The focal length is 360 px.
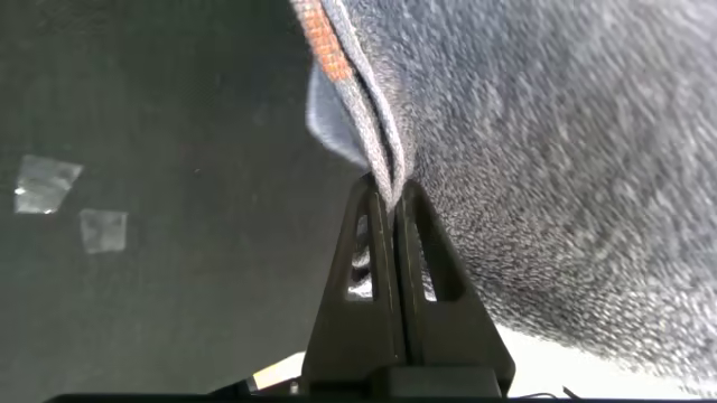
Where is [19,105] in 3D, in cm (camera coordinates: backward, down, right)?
(-15.0, -3.9, -13.9)

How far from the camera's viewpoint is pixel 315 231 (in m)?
0.296

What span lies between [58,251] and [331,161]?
0.557 ft

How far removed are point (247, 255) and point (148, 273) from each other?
0.213 feet

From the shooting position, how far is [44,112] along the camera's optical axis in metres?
0.156

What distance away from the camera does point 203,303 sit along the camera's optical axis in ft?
0.849

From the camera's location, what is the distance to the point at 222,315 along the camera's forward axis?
27.5cm

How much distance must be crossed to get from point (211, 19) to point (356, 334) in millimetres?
174

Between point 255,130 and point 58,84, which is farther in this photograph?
point 255,130

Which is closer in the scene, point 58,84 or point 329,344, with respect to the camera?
point 329,344

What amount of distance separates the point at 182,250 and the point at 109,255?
0.039 m

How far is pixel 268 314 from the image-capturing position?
1.008ft

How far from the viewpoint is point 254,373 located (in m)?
0.334

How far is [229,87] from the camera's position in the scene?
200 millimetres

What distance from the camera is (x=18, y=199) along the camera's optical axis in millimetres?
164

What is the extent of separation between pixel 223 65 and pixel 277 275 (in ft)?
0.548

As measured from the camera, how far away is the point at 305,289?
0.322 metres

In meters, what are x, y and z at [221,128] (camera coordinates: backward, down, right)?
(-0.208, -0.041, -0.075)

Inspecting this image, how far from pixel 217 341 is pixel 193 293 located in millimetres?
59

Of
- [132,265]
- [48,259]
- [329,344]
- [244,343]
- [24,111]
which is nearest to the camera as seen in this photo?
[329,344]

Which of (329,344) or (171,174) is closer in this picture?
(329,344)

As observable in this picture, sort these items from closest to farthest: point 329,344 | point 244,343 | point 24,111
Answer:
1. point 329,344
2. point 24,111
3. point 244,343

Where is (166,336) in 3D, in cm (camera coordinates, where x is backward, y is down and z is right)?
(-25.2, 9.6, -13.0)
